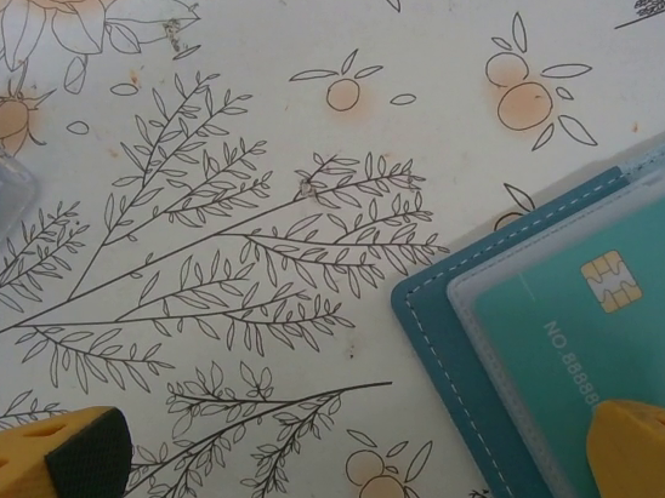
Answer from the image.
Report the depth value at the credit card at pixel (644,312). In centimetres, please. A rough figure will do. About 9 centimetres.
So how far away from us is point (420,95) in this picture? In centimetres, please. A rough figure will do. About 11 centimetres.
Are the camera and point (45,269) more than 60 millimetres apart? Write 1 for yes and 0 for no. 1
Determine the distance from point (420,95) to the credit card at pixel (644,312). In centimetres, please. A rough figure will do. About 7 centimetres.
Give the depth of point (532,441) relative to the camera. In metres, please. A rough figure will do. About 0.10 metres.
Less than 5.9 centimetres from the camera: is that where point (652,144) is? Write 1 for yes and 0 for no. 0
